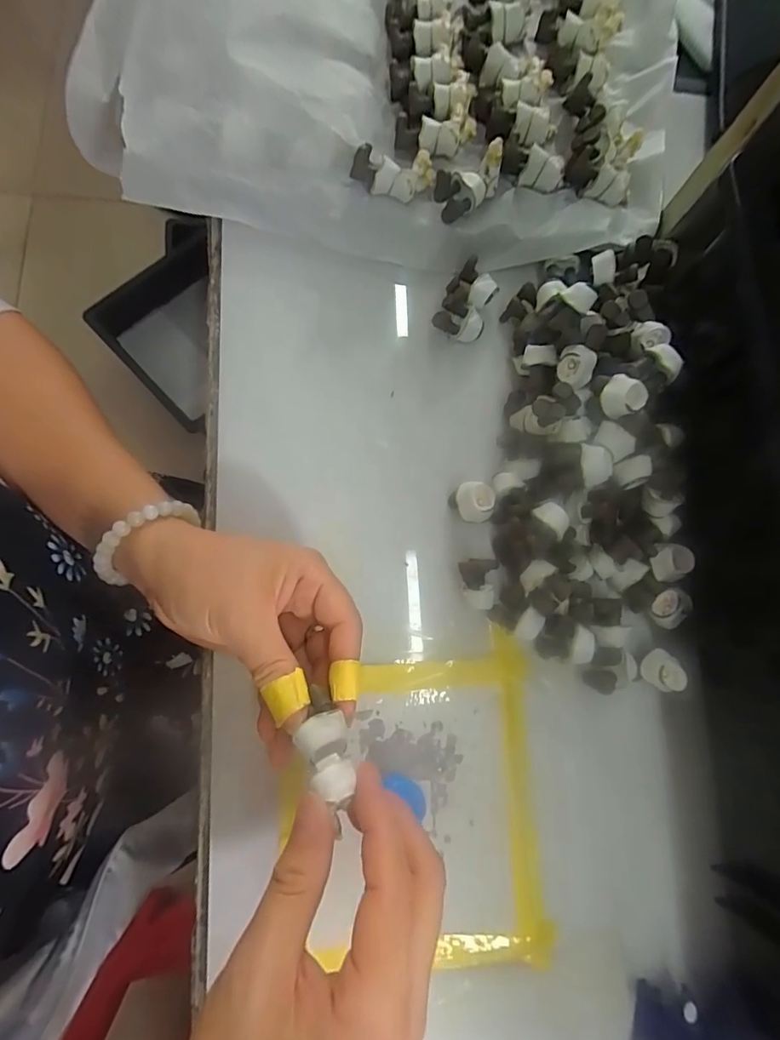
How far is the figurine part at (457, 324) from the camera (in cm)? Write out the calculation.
Opposite edges: (432, 325), (483, 325)
Actual size ≈ 3.2 cm
Size in pixels = 483 − 432 = 51 px
Focal length ≈ 490 px
Distance = focal length × actual size ÷ size in pixels = 490 × 3.2 ÷ 51 = 30.7 cm
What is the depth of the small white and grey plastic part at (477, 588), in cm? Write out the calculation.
Opposite edges: (478, 558), (478, 611)
Actual size ≈ 3.0 cm
Size in pixels = 611 − 558 = 53 px
Distance = focal length × actual size ÷ size in pixels = 490 × 3.0 ÷ 53 = 27.7 cm
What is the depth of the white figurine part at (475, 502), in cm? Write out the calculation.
Opposite edges: (448, 501), (495, 501)
Actual size ≈ 2.7 cm
Size in pixels = 495 − 448 = 47 px
Distance = focal length × actual size ÷ size in pixels = 490 × 2.7 ÷ 47 = 28.1 cm
